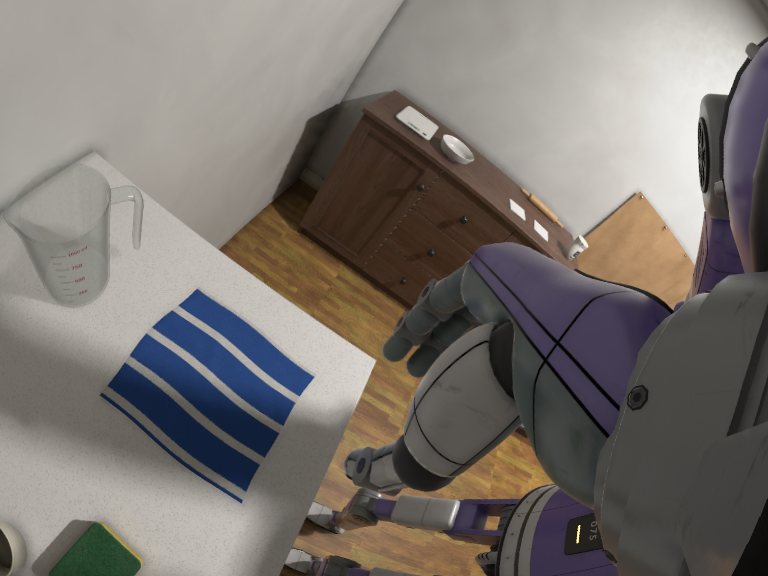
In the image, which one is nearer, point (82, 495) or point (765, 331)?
point (765, 331)

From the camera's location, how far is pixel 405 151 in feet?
4.578

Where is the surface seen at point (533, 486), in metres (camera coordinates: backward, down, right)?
(-1.745, 1.122, 0.845)

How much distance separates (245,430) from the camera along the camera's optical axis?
40.3 cm

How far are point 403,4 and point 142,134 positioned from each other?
4.467 ft

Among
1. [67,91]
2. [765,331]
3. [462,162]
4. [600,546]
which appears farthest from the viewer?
[462,162]

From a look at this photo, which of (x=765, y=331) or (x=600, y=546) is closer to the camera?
(x=765, y=331)

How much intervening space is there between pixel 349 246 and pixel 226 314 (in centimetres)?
136.6

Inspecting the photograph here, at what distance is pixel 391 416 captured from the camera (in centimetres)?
157.3

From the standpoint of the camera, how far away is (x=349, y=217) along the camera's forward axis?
1.703 metres

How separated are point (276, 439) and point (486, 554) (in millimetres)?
450

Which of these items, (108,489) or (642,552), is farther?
(108,489)

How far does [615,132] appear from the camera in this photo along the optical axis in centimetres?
138.0

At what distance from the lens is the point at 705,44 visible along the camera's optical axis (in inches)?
36.08

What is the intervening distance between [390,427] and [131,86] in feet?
4.981

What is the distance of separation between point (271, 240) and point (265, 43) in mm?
1115

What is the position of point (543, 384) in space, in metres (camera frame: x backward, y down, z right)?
(-0.064, 0.019, 0.031)

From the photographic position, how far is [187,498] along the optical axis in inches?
12.64

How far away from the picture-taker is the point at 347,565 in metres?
0.687

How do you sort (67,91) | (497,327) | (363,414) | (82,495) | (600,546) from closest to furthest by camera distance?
(497,327) < (82,495) < (600,546) < (67,91) < (363,414)

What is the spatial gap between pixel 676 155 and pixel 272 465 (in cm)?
200.3

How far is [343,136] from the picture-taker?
1.873 metres

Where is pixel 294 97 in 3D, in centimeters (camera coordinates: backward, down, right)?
(-118.2, -69.2, -32.5)
